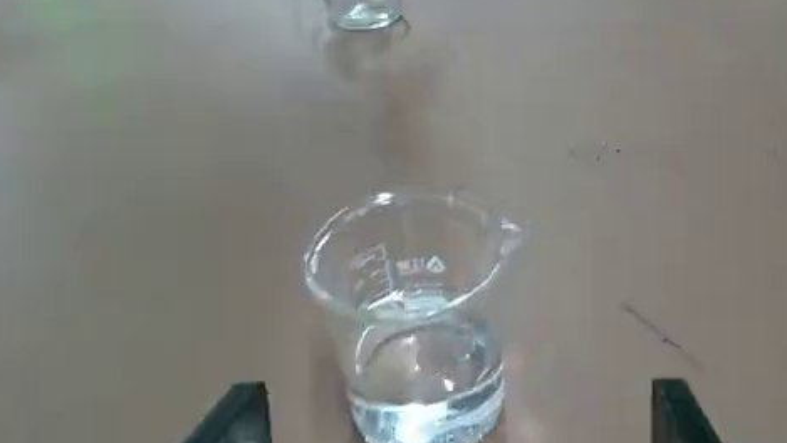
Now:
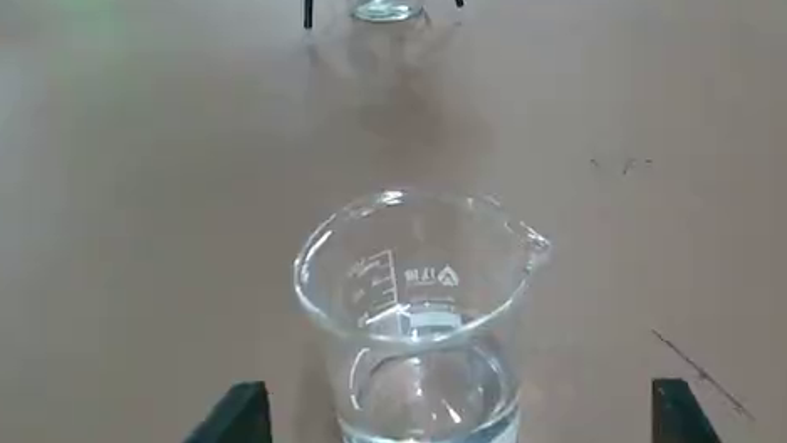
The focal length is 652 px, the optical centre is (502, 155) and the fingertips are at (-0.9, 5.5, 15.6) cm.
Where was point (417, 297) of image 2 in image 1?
[410, 284]
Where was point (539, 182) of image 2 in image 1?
[517, 174]
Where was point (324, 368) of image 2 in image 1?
[333, 348]
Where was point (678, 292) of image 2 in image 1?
[647, 270]
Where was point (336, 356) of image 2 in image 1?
[343, 337]
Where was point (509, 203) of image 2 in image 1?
[490, 196]
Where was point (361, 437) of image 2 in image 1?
[368, 406]
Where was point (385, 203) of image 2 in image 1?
[377, 205]
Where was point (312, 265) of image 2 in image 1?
[319, 260]
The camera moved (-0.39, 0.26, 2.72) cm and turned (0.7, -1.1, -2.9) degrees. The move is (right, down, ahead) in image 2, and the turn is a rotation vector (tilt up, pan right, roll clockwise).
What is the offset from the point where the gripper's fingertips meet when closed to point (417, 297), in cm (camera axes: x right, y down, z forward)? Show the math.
Same point in image 1: (410, 284)
Lens distortion: small
With the camera's turn undone = (410, 284) rotated by (-0.7, 1.1, 2.9) degrees = (416, 287)
Disparity in y = 287 - 297 = -10 px
Pixels from centre = 287 - 155 = 132 px
Depth = (focal length * move down - pixels from centre * move ahead) / disparity = (652 * 0.26 - 132 * 2.72) / (-10) = (169.52 - 359.04) / (-10) = -189.52 / (-10) = 19.0 cm
Right of the camera = (x - centre x) * depth / focal length = (417 - 502) * 19.0 / 652 = -2.5 cm
Down from the camera = (y - centre y) * depth / focal length = (297 - 155) * 19.0 / 652 = 4.1 cm
Offset = (right, down, depth) - fingertips = (-2.5, 4.1, 19.0) - (-0.9, 5.5, 15.6) = (-1.6, -1.4, 3.4) cm
Between the fingers? no
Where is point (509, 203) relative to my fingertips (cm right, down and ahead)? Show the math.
Same point in image 1: (490, 196)
Lens distortion: small
With the camera's turn undone = (490, 196) rotated by (-0.7, 1.1, 2.9) degrees = (500, 204)
Disparity in x = 500 - 509 = -9 px, too small to triangulate
Depth ~ 30.1 cm
Right of the camera = (x - centre x) * depth / focal length = (509 - 502) * 30.1 / 652 = 0.3 cm
Down from the camera = (y - centre y) * depth / focal length = (203 - 155) * 30.1 / 652 = 2.2 cm
Offset = (right, down, depth) - fingertips = (0.3, 2.2, 30.1) - (-0.9, 5.5, 15.6) = (1.2, -3.3, 14.5) cm
Between the fingers? no
